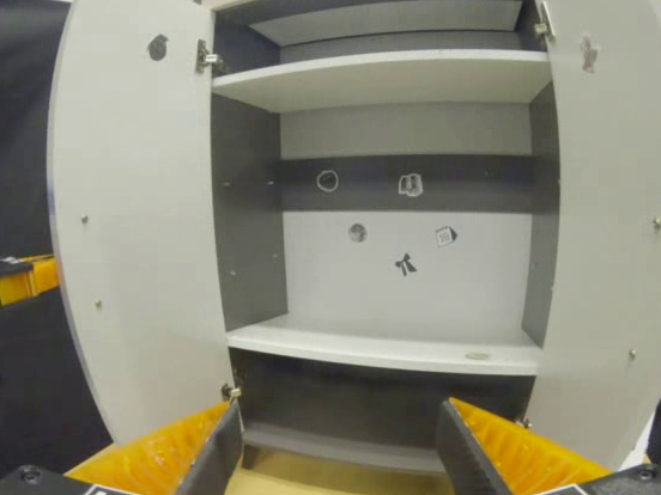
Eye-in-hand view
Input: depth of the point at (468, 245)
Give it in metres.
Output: about 0.713 m
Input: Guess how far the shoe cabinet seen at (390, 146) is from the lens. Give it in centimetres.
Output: about 71.1 cm
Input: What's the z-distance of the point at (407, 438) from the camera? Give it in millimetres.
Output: about 653 mm
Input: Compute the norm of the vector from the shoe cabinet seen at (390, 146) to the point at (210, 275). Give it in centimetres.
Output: about 42.9 cm
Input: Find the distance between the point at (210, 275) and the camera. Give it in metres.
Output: about 0.562 m
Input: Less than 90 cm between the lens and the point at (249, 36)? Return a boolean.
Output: true
